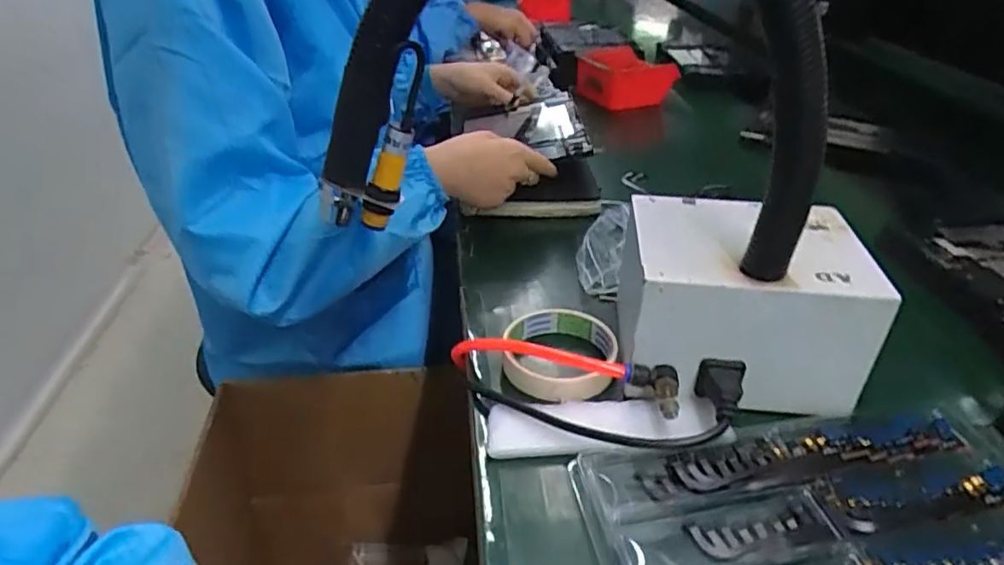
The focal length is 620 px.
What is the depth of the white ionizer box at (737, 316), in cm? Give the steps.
Endpoints: (617, 305), (901, 305)
Actual span ~ 20.5 cm
Span in the image = 901 - 617 = 284 px
Depth = focal length * actual span / span in the image = 620 * 20.5 / 284 = 44.8 cm
